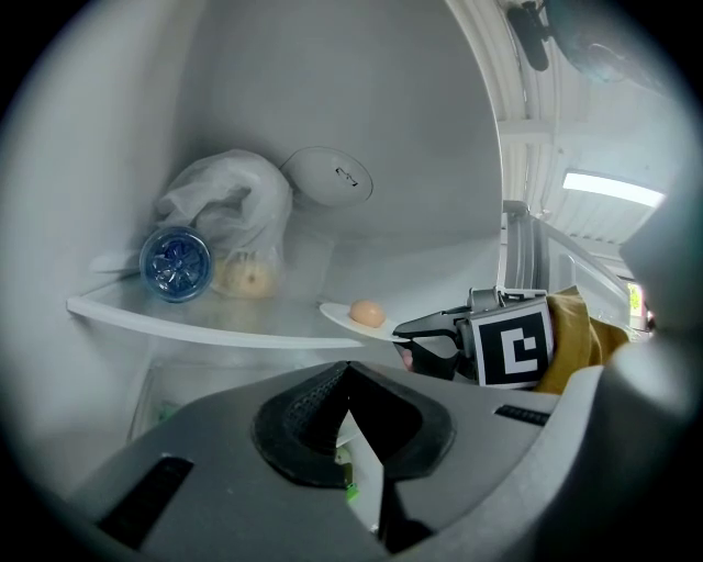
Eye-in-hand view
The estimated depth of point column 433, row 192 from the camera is 18.7 centimeters.
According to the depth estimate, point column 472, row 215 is 20.1 centimeters from the camera.
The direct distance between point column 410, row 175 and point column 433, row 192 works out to 4.1 centimeters.
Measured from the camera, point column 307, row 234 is 41.8 centimeters away.
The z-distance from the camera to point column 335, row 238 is 46.0 centimeters.
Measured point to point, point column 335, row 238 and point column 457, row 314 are 37.2 centimeters apart.
